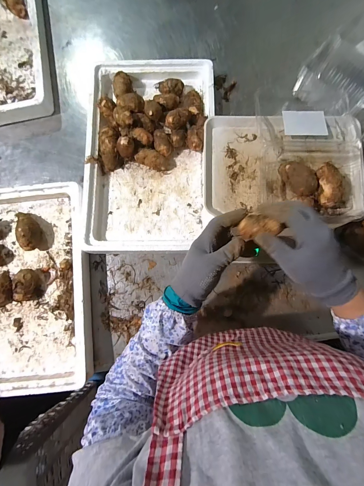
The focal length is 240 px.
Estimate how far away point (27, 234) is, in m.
0.507
